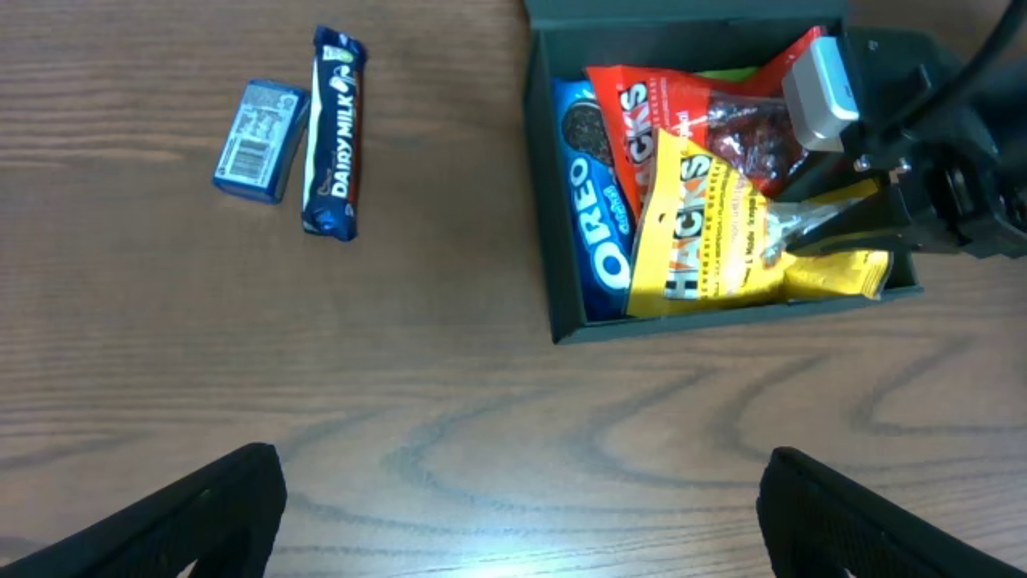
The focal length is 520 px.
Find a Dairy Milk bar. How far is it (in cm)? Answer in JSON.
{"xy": [334, 132], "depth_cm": 33.9}
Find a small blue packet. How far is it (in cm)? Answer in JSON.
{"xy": [262, 143], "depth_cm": 33.6}
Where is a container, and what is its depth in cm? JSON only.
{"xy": [557, 241], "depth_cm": 31.0}
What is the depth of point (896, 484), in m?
0.34
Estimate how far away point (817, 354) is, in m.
0.36
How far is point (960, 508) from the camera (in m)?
0.34
